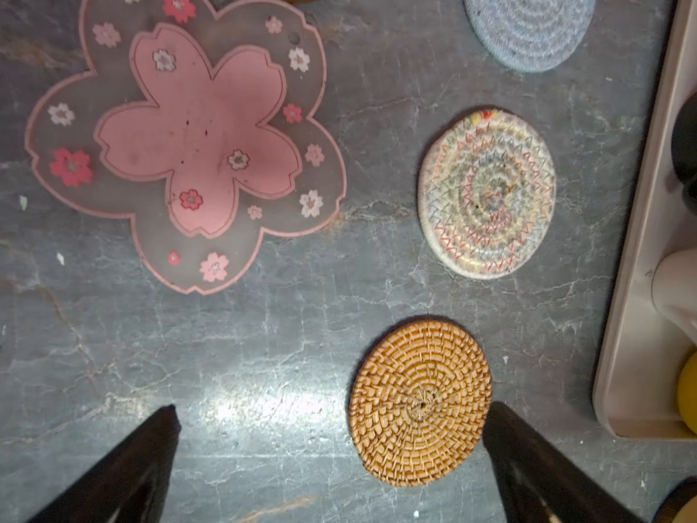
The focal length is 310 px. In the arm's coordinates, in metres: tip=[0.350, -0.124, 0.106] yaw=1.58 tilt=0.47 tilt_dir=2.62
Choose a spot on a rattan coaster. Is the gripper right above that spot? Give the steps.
Rattan coaster: at (422, 387)
Going straight down, the gripper lands at: (288, 323)
Gap right in the picture ≈ 0.090 m
Gap up in the picture ≈ -0.047 m
Picture right, in the arm's axes = (cos(yaw), sin(yaw)) = (cos(1.58), sin(1.58)) = (-0.009, 1.000)
Picture up, in the arm's axes = (-sin(yaw), cos(yaw)) = (-1.000, -0.009)
Move = gap right * picture right + gap up * picture up = 0.090 * (-0.009, 1.000) + (-0.047) * (-1.000, -0.009) = (0.046, 0.090) m
Goal = tip + move = (0.350, -0.124) + (0.046, 0.090) = (0.396, -0.034) m
Distance to move = sqrt(0.046^2 + 0.090^2) = 0.101 m
Lined up (within 0.02 m)? 0.101 >= 0.02, so no
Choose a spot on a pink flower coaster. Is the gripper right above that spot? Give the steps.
Pink flower coaster: at (179, 138)
Going straight down, the gripper lands at: (288, 323)
Gap right in the picture ≈ -0.057 m
Gap up in the picture ≈ 0.098 m
Picture right, in the arm's axes = (cos(yaw), sin(yaw)) = (cos(1.58), sin(1.58)) = (-0.009, 1.000)
Picture up, in the arm's axes = (-sin(yaw), cos(yaw)) = (-1.000, -0.009)
Move = gap right * picture right + gap up * picture up = -0.057 * (-0.009, 1.000) + 0.098 * (-1.000, -0.009) = (-0.097, -0.058) m
Goal = tip + move = (0.350, -0.124) + (-0.097, -0.058) = (0.253, -0.182) m
Distance to move = sqrt((-0.097)^2 + (-0.058)^2) = 0.113 m
Lined up (within 0.02 m)? 0.113 >= 0.02, so no
